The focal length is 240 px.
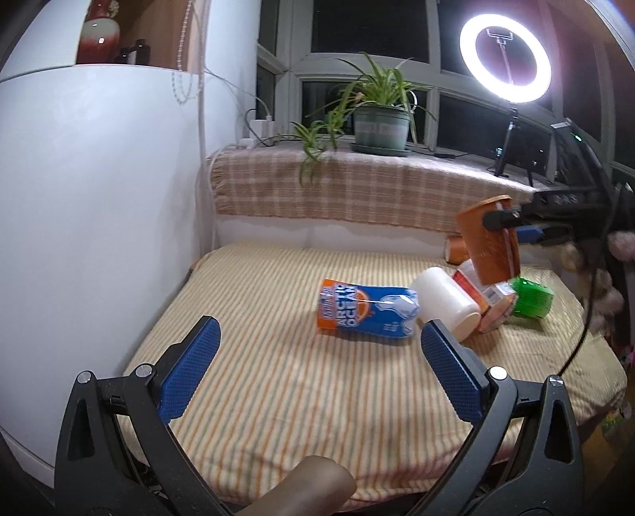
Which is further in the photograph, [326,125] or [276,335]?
[326,125]

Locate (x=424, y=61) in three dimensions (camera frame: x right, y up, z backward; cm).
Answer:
(51.0, 90.8, -83.0)

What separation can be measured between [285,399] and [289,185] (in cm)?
38.0

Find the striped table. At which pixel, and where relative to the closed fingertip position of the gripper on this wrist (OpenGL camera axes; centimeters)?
(277, 357), offset (-4.8, -9.3, -14.1)

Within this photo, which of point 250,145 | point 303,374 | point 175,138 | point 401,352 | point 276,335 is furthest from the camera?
point 250,145

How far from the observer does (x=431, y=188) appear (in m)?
0.43

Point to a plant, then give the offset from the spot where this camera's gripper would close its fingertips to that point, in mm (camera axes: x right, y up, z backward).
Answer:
(380, 118), offset (138, 325, -340)

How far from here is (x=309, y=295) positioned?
380 mm

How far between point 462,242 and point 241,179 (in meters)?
0.48

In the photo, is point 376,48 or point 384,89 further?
point 376,48

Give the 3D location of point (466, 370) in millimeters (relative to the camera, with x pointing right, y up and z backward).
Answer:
(52, -42, -67)

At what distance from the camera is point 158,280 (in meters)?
0.37

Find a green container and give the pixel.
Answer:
[530,298]

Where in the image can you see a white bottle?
(444,303)

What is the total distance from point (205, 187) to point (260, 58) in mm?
595

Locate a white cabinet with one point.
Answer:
(99,218)

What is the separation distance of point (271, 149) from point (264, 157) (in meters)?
0.08

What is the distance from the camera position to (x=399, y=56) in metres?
0.85

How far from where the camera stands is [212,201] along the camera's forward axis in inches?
19.87

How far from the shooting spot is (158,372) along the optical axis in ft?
0.21

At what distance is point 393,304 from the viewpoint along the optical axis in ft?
0.90

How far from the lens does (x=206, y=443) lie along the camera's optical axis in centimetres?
16.1
